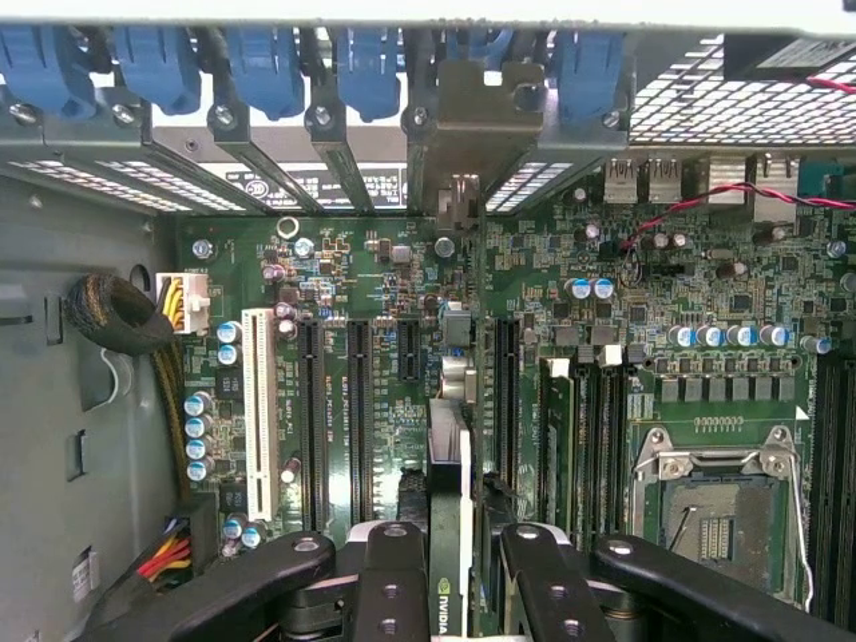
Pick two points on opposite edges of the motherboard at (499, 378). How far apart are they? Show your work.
Physical size ≈ 27.4 cm
Endpoints: (185, 352), (816, 406)
Apparent size = sqrt((816 - 185)^2 + (406 - 352)^2) = 633 px
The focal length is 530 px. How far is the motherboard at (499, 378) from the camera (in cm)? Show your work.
Depth = focal length * physical size / apparent size = 530 * 27.4 / 633 = 22.9 cm
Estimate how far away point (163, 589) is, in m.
0.19
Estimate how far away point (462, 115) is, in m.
0.10
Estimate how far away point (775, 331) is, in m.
0.22
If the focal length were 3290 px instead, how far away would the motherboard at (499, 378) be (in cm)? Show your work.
Depth = focal length * physical size / apparent size = 3290 * 27.4 / 633 = 142.4 cm
